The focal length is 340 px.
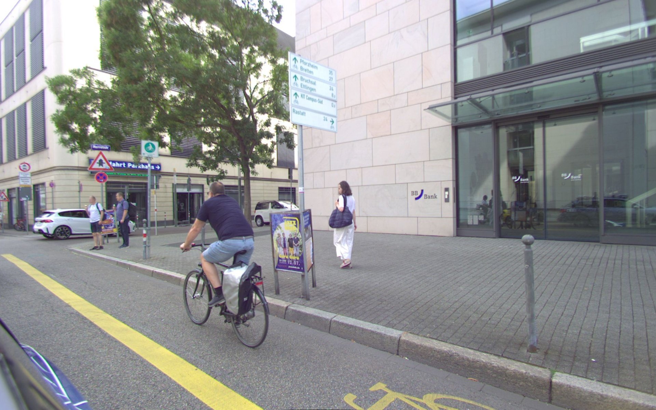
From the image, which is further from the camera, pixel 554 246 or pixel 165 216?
pixel 165 216

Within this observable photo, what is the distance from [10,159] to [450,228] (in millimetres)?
36683

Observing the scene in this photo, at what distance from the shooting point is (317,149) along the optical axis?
14.0m

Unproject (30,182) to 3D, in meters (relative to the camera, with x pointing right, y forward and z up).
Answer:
(-18.74, 21.86, 1.30)

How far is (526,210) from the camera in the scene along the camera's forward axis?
52.6 ft

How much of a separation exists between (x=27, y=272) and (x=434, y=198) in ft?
36.2

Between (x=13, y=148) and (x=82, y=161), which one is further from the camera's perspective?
(x=13, y=148)

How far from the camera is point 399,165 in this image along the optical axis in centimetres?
1158

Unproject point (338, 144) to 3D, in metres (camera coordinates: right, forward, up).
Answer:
(0.62, 13.31, 2.25)

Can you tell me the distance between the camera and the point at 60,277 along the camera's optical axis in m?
7.58

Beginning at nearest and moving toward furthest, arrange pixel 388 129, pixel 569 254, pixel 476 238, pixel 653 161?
pixel 569 254, pixel 476 238, pixel 388 129, pixel 653 161

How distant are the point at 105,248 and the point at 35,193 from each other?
20.1m

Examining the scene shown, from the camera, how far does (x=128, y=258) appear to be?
30.9ft

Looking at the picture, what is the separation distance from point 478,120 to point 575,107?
227 centimetres

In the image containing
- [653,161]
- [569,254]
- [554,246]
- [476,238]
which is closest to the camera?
[569,254]

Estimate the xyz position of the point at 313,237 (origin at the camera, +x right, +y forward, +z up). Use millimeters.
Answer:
(-156, 5417, -522)

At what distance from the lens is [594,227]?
28.2 ft

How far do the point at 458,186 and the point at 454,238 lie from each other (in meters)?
1.60

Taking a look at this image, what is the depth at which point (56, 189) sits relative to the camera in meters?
22.6

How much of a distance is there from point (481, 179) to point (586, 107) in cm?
1939

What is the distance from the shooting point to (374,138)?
40.1ft

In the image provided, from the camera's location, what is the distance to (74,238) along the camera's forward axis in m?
17.3
